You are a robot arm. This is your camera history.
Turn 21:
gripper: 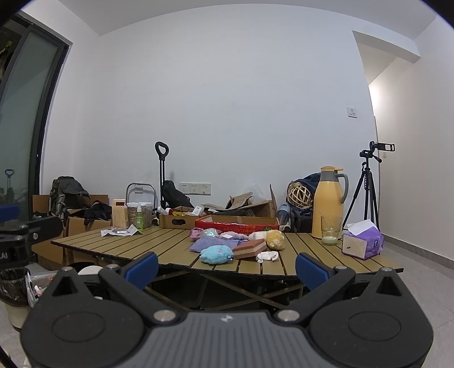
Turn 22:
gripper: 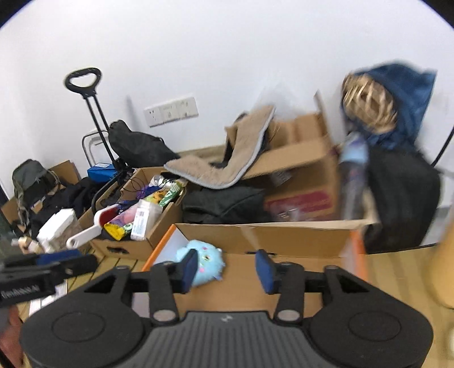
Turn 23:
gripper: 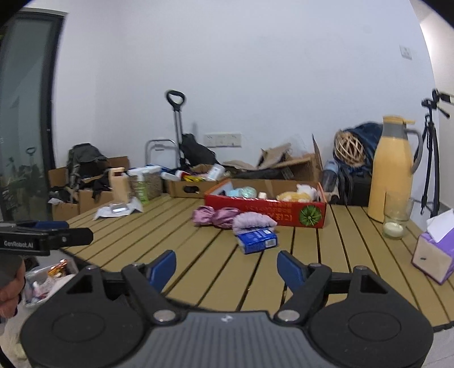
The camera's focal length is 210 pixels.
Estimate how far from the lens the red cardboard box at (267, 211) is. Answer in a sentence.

Its depth is about 0.54 m.

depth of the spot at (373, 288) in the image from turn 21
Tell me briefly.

Estimated at 0.06 m.

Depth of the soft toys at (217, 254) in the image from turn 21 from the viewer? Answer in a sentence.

That's 0.55 m.

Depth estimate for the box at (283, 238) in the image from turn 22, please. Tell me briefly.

Roughly 0.35 m from the viewpoint.

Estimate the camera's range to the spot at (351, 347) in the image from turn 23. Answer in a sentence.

It's 0.04 m away.

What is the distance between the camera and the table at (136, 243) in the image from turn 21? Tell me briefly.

Estimated at 0.72 m.

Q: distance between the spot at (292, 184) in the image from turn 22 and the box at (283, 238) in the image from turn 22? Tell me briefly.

About 0.18 m apart.

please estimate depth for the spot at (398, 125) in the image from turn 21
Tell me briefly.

2.02 m.

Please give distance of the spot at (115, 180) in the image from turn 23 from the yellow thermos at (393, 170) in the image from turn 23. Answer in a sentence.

The distance is about 0.97 m.

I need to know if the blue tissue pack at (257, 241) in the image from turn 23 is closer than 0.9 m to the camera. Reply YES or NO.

YES

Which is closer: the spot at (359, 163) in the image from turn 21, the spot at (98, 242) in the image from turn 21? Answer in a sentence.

Pretty sure it's the spot at (98, 242) in the image from turn 21.

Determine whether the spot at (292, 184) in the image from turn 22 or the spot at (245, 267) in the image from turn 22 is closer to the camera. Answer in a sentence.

That's the spot at (245, 267) in the image from turn 22.

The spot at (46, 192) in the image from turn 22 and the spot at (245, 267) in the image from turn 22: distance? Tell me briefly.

Looks like 1.50 m.

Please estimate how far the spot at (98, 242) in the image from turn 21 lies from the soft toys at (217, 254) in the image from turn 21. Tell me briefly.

Around 0.48 m, point to point.

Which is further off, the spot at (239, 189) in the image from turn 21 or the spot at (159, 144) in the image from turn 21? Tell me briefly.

Probably the spot at (239, 189) in the image from turn 21.

